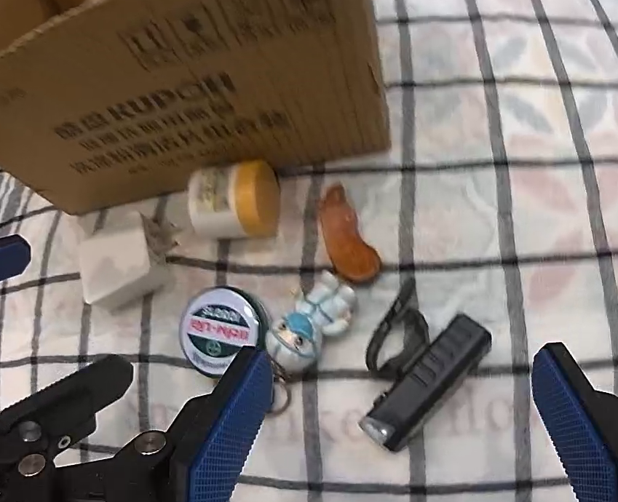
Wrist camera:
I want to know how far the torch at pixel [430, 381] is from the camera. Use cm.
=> 18.4
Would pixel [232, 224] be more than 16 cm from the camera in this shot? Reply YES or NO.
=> YES.
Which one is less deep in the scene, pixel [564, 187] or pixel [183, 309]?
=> pixel [564, 187]
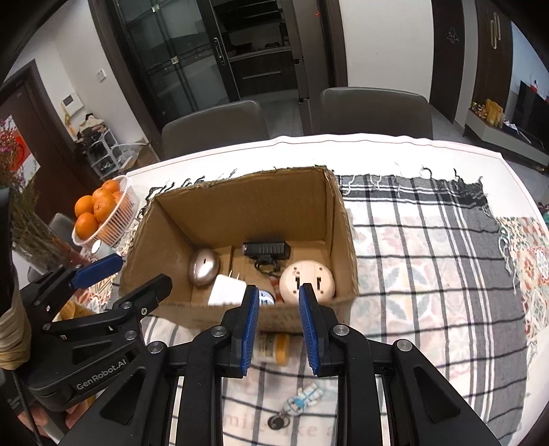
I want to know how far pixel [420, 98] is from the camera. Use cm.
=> 43.8
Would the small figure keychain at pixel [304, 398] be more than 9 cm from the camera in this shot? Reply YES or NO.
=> YES.
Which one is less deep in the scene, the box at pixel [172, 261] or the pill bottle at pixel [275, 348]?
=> pill bottle
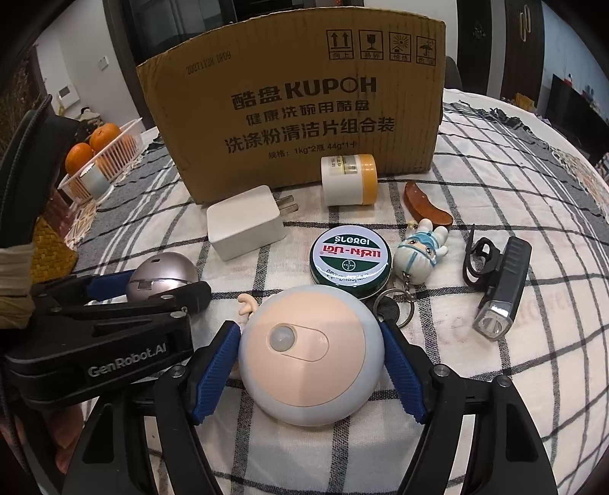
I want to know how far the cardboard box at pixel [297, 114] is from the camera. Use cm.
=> 14.5
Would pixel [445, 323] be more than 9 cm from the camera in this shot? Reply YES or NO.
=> YES.
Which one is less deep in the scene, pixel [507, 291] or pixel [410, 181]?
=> pixel [507, 291]
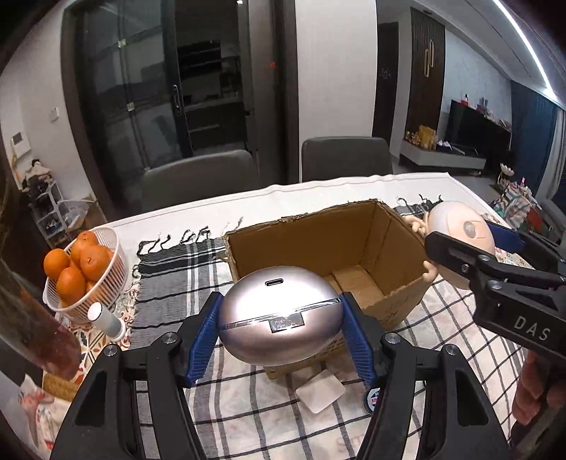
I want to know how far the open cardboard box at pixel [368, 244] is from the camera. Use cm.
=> 35.7
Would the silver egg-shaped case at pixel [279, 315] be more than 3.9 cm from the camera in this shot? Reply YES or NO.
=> YES.
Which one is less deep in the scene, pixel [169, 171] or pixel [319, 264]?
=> pixel [319, 264]
